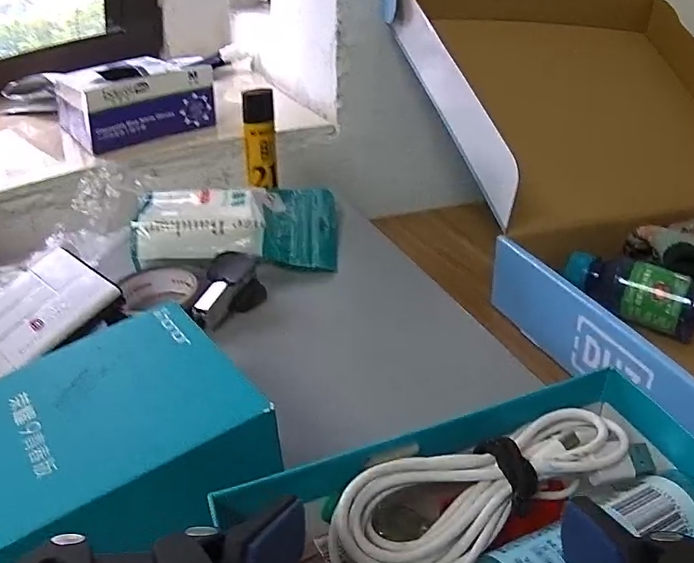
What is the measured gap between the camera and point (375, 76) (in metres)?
0.542

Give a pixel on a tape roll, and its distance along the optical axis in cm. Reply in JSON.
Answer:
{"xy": [164, 286], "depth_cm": 36.7}

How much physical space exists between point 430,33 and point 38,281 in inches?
12.78

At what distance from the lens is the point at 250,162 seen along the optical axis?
481 mm

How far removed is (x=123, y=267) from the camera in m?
0.414

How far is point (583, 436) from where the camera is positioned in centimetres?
19.8

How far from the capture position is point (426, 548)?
0.165 metres

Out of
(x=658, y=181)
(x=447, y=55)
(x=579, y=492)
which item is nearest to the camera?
(x=579, y=492)

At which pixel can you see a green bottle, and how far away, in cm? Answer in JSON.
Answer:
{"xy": [652, 294], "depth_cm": 36.5}

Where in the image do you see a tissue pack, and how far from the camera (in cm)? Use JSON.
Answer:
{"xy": [200, 226], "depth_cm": 40.0}

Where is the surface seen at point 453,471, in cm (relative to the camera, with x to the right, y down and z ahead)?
(3.3, 6.0, 18.3)

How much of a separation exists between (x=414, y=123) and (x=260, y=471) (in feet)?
1.435

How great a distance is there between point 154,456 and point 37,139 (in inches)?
23.11

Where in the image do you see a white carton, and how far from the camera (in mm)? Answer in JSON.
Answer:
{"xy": [31, 314], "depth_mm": 315}

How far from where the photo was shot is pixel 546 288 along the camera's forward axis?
0.354m

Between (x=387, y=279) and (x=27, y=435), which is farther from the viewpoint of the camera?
(x=387, y=279)

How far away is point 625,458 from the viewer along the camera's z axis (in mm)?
191

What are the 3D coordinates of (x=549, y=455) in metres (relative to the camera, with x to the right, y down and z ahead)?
(0.067, 0.058, 0.188)

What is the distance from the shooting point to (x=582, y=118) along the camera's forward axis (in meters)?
0.484

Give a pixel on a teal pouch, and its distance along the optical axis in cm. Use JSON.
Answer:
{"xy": [301, 230], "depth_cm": 43.6}

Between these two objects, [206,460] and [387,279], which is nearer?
[206,460]

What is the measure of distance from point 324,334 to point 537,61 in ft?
1.133

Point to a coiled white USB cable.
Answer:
(442, 508)
